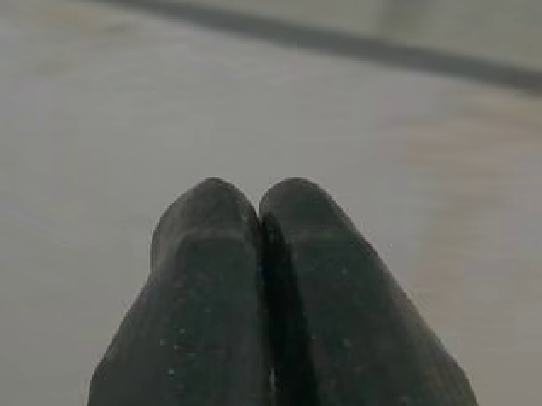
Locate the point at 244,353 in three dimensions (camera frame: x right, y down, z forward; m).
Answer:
(-0.003, 0.013, 0.063)

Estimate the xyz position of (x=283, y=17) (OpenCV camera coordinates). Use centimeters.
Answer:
(0.5, -9.2, 34.3)

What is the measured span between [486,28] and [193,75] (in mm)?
152

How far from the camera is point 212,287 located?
0.224ft

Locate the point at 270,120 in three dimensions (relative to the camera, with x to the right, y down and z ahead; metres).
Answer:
(-0.002, -0.044, 0.369)

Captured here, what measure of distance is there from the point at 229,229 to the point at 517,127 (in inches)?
10.67

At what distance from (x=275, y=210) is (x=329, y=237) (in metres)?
0.011

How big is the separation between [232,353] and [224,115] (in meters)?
0.324

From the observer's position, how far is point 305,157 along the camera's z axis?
36.9 centimetres

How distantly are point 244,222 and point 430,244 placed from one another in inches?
11.37

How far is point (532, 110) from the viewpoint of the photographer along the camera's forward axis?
1.039 feet

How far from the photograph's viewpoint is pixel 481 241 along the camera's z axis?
34.9cm

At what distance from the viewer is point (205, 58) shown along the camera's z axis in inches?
14.59

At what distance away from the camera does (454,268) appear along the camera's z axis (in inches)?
14.16

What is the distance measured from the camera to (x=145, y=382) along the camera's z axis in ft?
0.197

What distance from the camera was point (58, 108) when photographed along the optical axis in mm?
422

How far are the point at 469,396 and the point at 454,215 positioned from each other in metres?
0.288

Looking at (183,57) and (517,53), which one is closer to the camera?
(517,53)

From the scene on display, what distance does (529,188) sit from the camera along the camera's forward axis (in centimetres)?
33.1
